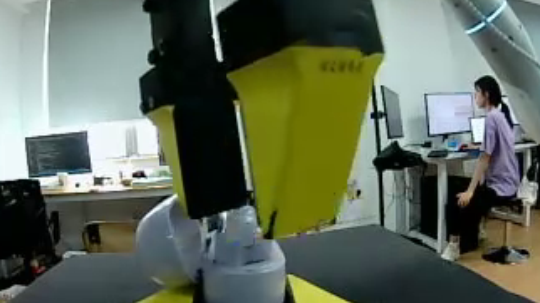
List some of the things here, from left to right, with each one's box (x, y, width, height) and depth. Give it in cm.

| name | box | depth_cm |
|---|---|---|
| computer monitor | [25, 131, 67, 46] | 256.2 |
| white desk | [42, 182, 131, 22] | 219.4 |
| computer monitor | [381, 85, 23, 54] | 231.7 |
| white desk | [394, 142, 143, 111] | 277.1 |
| computer monitor | [424, 92, 51, 45] | 250.3 |

